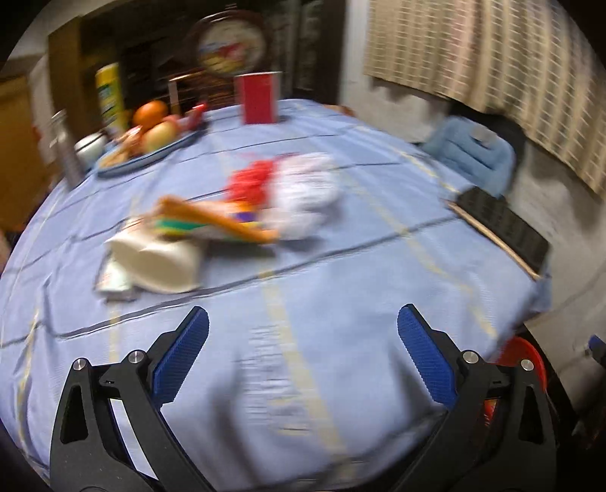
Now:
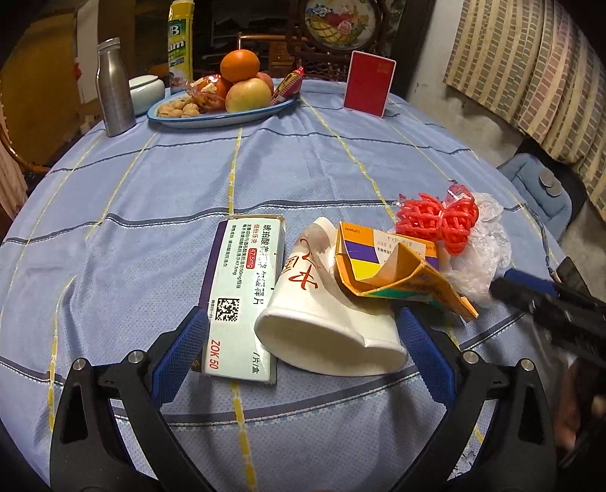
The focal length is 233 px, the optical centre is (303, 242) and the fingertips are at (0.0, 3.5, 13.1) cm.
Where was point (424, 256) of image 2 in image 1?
[235, 211]
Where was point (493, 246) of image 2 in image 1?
[299, 190]
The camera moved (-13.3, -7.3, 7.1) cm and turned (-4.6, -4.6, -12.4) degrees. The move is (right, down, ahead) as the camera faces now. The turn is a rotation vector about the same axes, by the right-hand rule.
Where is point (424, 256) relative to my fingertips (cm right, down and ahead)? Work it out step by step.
Same point in image 1: (235, 211)
Lens distortion: too large to triangulate
Estimated depth ≈ 16.0 cm
Right of the camera ≈ 9.2 cm
Down from the camera ≈ 1.0 cm
Offset = (right, down, depth) - fingertips = (9.2, 1.0, 16.0) - (0.0, 3.5, 13.1) = (9.2, -2.5, 2.9) cm
Is that point where the fingertips would close? no
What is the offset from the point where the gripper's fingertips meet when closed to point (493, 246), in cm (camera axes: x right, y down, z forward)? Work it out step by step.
Same point in image 1: (299, 190)
Lens distortion: too large to triangulate
Estimated depth ≈ 15.2 cm
Right of the camera ≈ 16.4 cm
Down from the camera ≈ 0.4 cm
Offset = (right, down, depth) - fingertips = (16.4, 0.4, 15.2) - (0.0, 3.5, 13.1) = (16.4, -3.1, 2.1) cm
Is that point where the fingertips would close? no
